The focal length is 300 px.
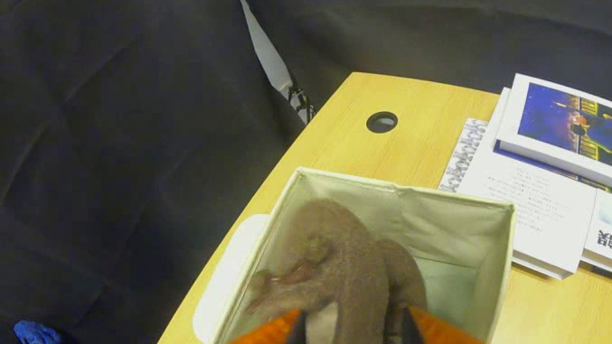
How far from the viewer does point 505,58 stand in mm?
436

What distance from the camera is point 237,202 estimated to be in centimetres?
90.8

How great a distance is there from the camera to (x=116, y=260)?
2.103 ft

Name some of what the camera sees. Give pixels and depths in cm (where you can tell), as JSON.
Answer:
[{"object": "wooden table", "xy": [582, 330], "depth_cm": 17.9}, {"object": "brown fuzzy shoe", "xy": [339, 265]}, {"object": "white fabric storage box", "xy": [465, 238], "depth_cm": 23.9}]

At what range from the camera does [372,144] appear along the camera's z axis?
0.500m

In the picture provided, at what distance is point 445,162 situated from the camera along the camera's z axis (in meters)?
0.420

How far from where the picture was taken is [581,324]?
0.184 meters

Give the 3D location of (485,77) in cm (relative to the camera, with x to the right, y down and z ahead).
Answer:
(35.2, -23.4, 49.6)

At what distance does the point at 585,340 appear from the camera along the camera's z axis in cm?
16.8

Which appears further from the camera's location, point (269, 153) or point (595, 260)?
point (269, 153)

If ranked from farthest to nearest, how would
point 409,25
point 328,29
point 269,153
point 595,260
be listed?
point 269,153 > point 328,29 > point 409,25 > point 595,260

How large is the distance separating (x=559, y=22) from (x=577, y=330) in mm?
548

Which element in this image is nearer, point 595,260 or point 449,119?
point 595,260

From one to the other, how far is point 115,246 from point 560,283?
90.1cm

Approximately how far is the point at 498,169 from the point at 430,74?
37.3 cm

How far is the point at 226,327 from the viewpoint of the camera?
0.653ft

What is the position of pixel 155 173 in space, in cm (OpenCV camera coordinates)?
(-38.4, -0.3, 68.4)

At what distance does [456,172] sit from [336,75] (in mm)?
501
